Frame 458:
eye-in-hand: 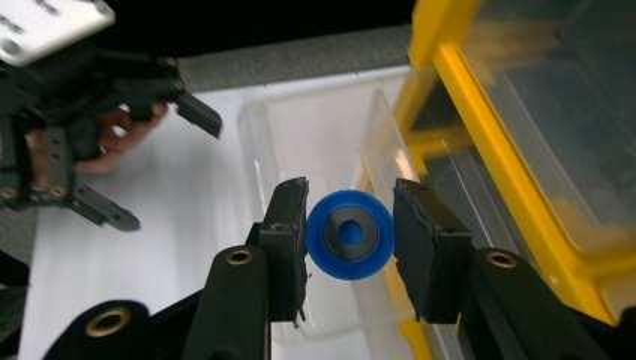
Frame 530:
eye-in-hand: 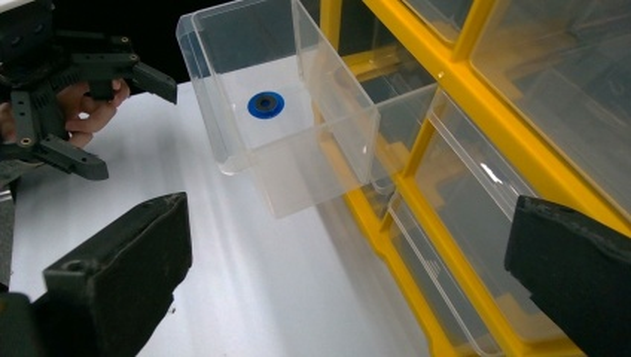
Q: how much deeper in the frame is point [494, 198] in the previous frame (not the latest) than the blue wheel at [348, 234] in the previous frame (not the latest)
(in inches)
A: approximately 5.2 inches
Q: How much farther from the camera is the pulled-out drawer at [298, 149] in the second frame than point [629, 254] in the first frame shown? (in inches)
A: 2.0 inches
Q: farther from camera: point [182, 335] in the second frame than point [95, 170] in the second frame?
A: yes
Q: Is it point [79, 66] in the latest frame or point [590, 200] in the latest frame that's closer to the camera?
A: point [590, 200] in the latest frame
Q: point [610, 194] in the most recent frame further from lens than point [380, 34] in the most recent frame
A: no
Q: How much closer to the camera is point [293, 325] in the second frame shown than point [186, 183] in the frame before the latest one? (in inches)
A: 2.9 inches
